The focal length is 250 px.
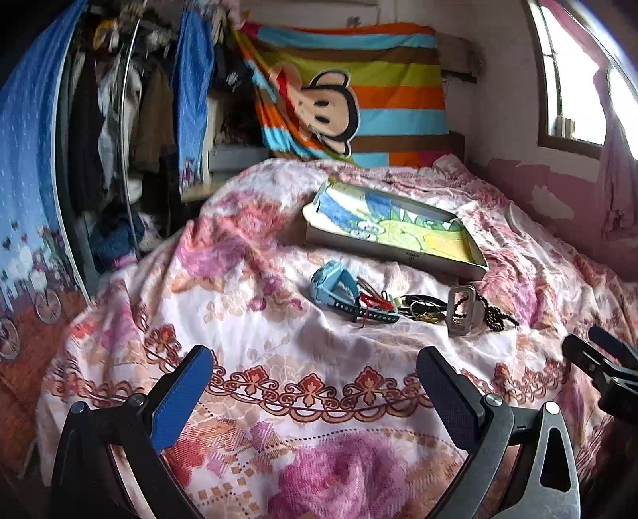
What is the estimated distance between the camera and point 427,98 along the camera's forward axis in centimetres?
137.0

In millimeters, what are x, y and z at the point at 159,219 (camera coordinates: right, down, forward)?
(-846, -321, 1115)

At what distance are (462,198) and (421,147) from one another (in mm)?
692

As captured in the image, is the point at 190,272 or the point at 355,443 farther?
the point at 190,272

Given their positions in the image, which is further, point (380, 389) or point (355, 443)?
point (380, 389)

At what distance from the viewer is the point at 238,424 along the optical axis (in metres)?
0.149

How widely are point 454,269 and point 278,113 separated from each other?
1411 mm

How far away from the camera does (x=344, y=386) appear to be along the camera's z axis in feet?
0.620

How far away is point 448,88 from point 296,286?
7.377ft

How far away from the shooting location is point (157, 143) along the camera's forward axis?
2.490 feet

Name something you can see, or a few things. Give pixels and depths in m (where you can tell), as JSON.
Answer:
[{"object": "light blue plastic watch", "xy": [330, 281], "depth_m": 0.301}, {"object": "shallow rectangular tray", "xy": [390, 249], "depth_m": 0.389}, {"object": "flat metal band", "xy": [461, 309]}]

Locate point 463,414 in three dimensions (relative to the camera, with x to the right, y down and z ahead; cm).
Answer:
(5.0, 4.5, 6.2)

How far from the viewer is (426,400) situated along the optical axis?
0.494 ft

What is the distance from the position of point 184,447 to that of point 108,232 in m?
1.123

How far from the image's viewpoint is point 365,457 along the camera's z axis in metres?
0.123

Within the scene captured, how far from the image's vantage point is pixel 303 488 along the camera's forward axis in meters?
0.106

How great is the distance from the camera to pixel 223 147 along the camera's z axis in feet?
4.299

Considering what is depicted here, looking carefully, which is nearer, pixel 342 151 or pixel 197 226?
pixel 197 226
